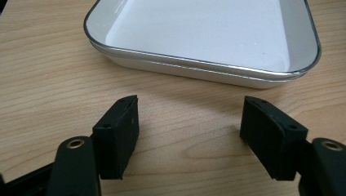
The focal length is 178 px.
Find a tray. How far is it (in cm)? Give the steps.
Pixel: (204, 69)
Endpoints: (92, 44), (320, 44)
Apparent span = 320 - 92 = 228 px
True span ≈ 14.4 cm
Distance from the camera = focal length * true span / apparent span = 178 * 14.4 / 228 = 11.2 cm
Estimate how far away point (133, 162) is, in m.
0.105
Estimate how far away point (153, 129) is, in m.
0.115
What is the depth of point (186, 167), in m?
0.104
